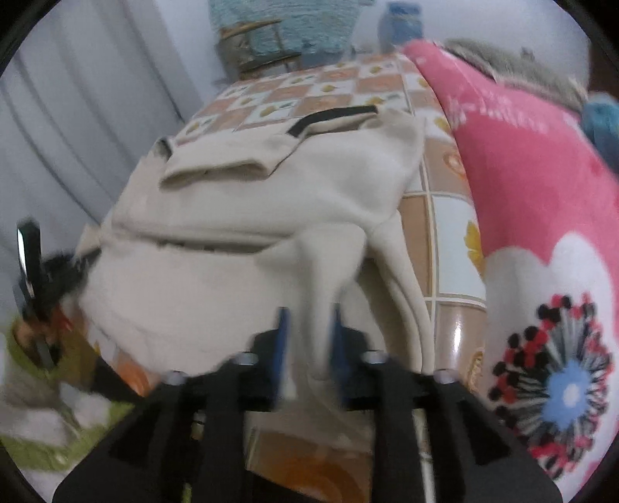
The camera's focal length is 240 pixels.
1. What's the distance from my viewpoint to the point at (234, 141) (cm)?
27.8 cm
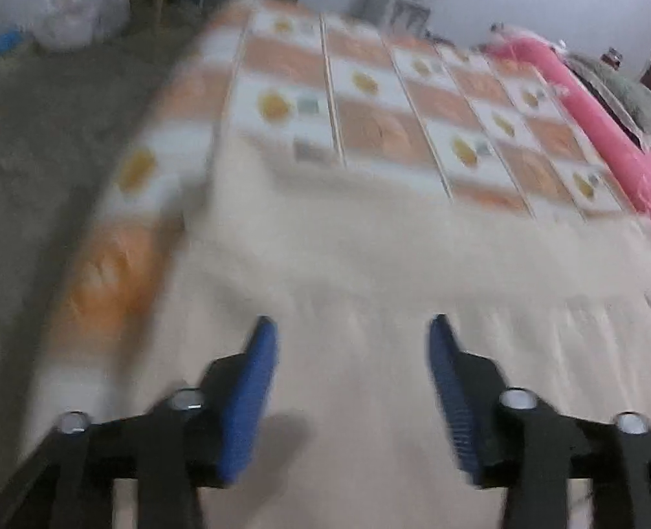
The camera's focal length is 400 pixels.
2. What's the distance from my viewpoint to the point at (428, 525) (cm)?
15.4 cm
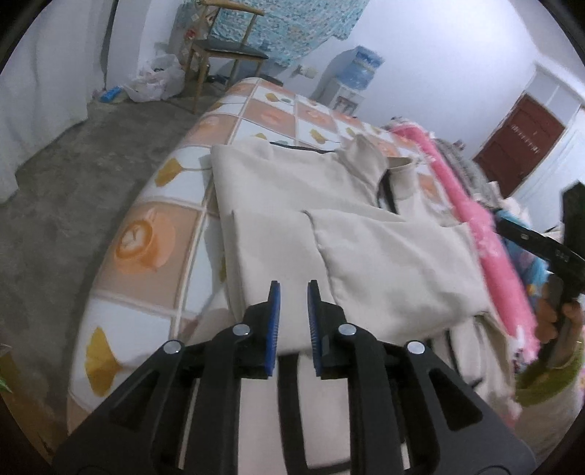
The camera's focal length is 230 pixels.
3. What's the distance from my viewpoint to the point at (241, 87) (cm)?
38.4 cm
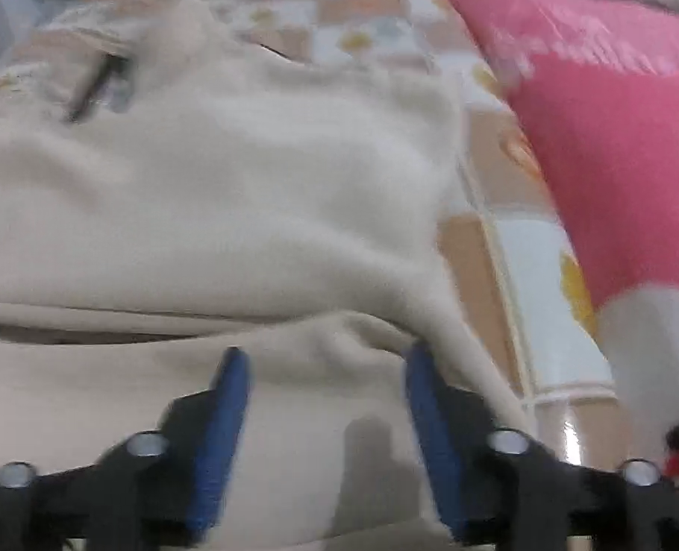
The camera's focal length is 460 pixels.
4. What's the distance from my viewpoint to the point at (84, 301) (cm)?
17.7 cm
